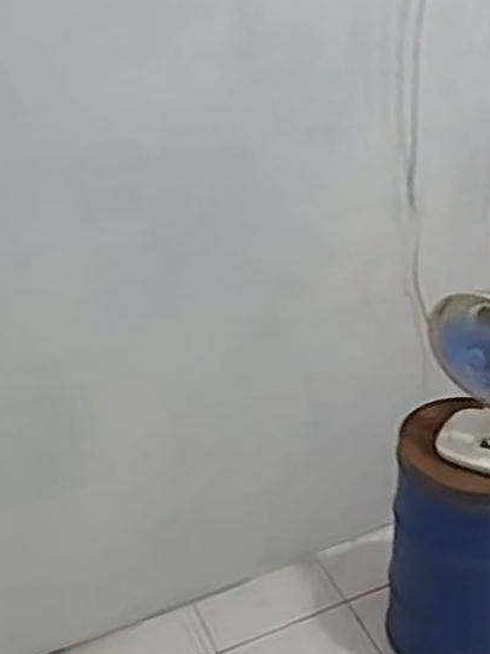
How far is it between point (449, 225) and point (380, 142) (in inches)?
10.12

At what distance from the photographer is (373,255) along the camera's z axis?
5.615 ft

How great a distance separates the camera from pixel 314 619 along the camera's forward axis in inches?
77.07

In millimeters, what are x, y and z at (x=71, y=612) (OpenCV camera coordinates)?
(-363, 605, 1923)

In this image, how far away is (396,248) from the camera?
67.69 inches

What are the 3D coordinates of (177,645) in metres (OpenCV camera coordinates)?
(-0.137, 0.668, 1.881)

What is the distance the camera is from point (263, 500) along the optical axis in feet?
6.283

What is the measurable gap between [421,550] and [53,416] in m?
0.756

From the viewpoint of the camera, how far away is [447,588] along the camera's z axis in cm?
163.9

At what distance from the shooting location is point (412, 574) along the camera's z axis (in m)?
1.696

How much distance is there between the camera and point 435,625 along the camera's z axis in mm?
1677

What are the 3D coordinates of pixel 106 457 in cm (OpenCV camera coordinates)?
(-27.5, 26.4, 182.9)

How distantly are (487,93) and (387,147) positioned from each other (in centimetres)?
23.8

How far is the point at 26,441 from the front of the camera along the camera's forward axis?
5.833 feet

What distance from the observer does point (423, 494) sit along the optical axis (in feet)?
5.301
